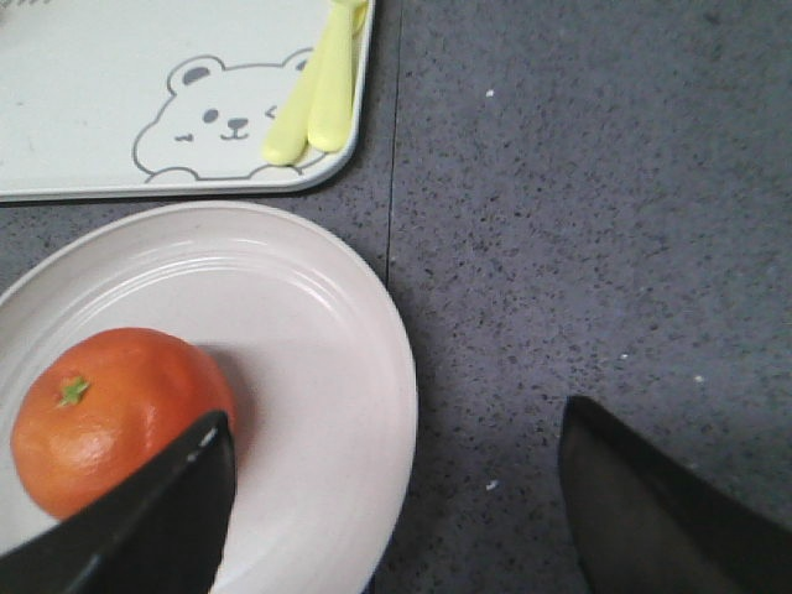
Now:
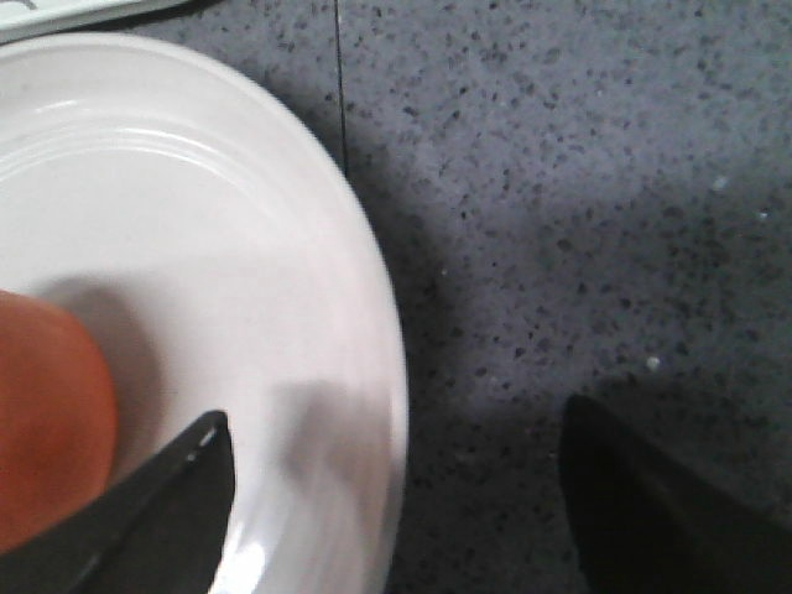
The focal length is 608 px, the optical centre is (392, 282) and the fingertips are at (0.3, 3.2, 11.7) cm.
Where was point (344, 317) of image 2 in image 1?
[379, 384]
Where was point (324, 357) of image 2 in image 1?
[362, 409]
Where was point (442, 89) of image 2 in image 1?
[449, 261]
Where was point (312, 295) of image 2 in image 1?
[359, 370]
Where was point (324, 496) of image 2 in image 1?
[354, 494]
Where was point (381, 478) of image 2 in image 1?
[393, 484]
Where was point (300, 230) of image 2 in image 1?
[357, 331]
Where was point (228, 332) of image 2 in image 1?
[303, 387]
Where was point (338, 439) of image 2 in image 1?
[365, 459]
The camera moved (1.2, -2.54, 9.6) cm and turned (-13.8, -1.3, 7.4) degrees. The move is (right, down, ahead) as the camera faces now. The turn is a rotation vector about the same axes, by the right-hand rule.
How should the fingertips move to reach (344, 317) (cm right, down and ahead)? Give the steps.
In image 1: (379, 384)
Lens distortion: small
With the camera's turn undone = (379, 384) rotated by (13.8, 1.3, -7.4) degrees = (397, 237)
Parallax in y = 237 - 317 = -80 px
Pixels from centre = 237 - 282 = -45 px
Depth = (focal length * move down - pixels from centre * move ahead) / parallax = (608 * (-2.54) - (-45) * 9.6) / (-80) = (-1544.32 - (-432)) / (-80) = -1112.32 / (-80) = 13.9 cm
Right of the camera = (x - centre x) * depth / focal length = (344 - 392) * 13.9 / 608 = -1.1 cm
Down from the camera = (y - centre y) * depth / focal length = (317 - 282) * 13.9 / 608 = 0.8 cm
Offset = (right, down, depth) - fingertips = (-1.1, 0.8, 13.9) - (0.3, 3.2, 11.7) = (-1.4, -2.4, 2.2) cm
Would closing now pinch that exact spot? no
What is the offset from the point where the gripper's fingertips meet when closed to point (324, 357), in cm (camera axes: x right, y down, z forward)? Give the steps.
In image 1: (362, 409)
Lens distortion: small
With the camera's turn undone = (362, 409) rotated by (13.8, 1.3, -7.4) degrees = (383, 263)
Parallax in y = 263 - 357 = -94 px
Pixels from centre = 263 - 282 = -19 px
Depth = (focal length * move down - pixels from centre * move ahead) / parallax = (608 * (-2.54) - (-19) * 9.6) / (-94) = (-1544.32 - (-182.4)) / (-94) = -1361.92 / (-94) = 14.5 cm
Right of the camera = (x - centre x) * depth / focal length = (324 - 392) * 14.5 / 608 = -1.6 cm
Down from the camera = (y - centre y) * depth / focal length = (357 - 282) * 14.5 / 608 = 1.8 cm
Offset = (right, down, depth) - fingertips = (-1.6, 1.8, 14.5) - (0.3, 3.2, 11.7) = (-1.9, -1.4, 2.8) cm
Would closing now pinch that exact spot? no
